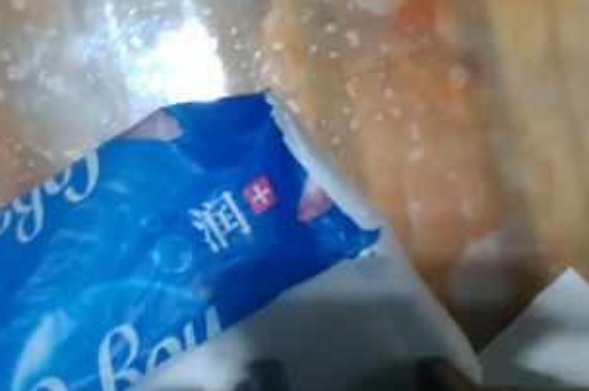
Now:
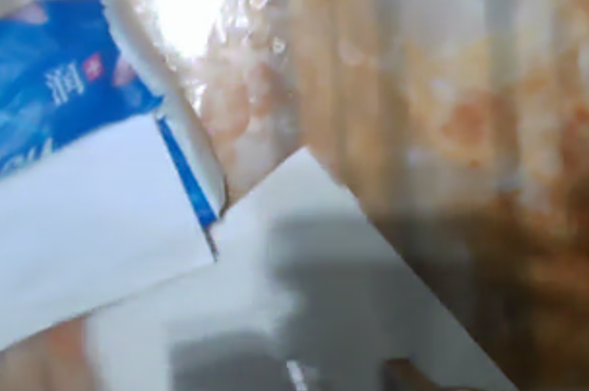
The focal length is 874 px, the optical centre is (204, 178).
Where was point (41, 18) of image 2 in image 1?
[175, 132]
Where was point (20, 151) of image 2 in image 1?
[172, 331]
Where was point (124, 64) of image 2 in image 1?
[314, 189]
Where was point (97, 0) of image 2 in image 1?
[261, 100]
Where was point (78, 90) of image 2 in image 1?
[242, 228]
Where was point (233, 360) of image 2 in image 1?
out of view
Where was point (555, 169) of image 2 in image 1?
out of view
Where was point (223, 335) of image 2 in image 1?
out of view
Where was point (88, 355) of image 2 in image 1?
out of view
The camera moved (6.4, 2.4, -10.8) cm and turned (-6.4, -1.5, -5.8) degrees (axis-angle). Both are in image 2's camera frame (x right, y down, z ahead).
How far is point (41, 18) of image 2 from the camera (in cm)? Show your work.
In image 1: (175, 132)
Lens distortion: small
Without the rotation = (175, 132) rotated by (6.4, 1.5, 5.8) degrees = (207, 32)
Parallax in x = 207 - 41 = 166 px
Pixels from centre = 207 - 204 = 3 px
Depth = (focal length × move right - pixels from centre × move ahead) / parallax = (874 × 6.4 - 3 × (-10.8)) / 166 = (5593.6 - (-32.4)) / 166 = 5626 / 166 = 33.9 cm
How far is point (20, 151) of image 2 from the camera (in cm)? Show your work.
In image 1: (172, 331)
Lens distortion: small
Without the rotation = (172, 331) rotated by (6.4, 1.5, 5.8) degrees = (185, 229)
Parallax in x = 185 - 20 = 165 px
Pixels from centre = 185 - 204 = -19 px
Depth = (focal length × move right - pixels from centre × move ahead) / parallax = (874 × 6.4 - (-19) × (-10.8)) / 165 = (5593.6 - 205.2) / 165 = 5388.4 / 165 = 32.7 cm
